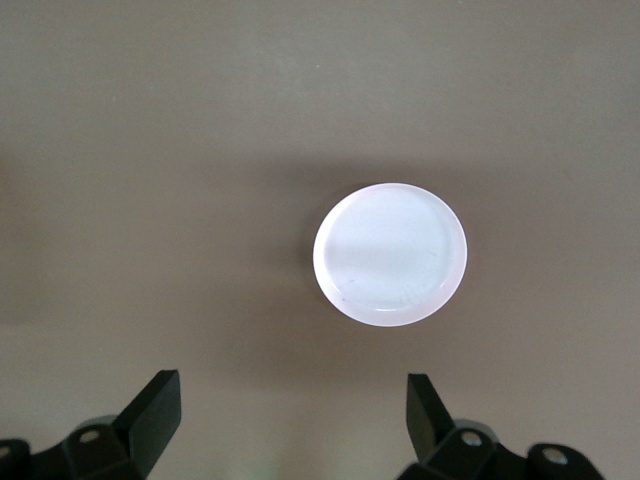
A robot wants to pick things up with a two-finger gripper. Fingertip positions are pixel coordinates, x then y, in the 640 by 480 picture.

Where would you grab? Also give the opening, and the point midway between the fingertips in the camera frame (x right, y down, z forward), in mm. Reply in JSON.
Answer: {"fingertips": [[324, 186], [356, 225]], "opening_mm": 61, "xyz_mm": [22, -42, 469]}

